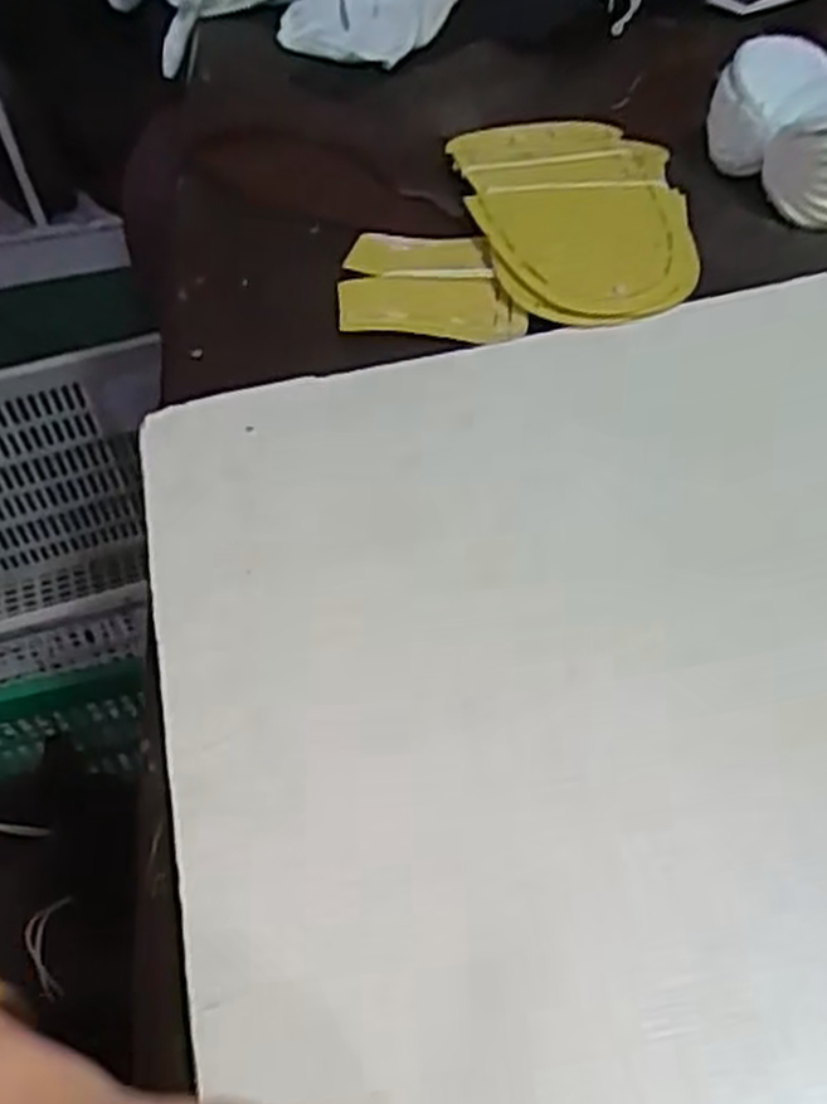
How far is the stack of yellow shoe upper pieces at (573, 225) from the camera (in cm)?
48.3
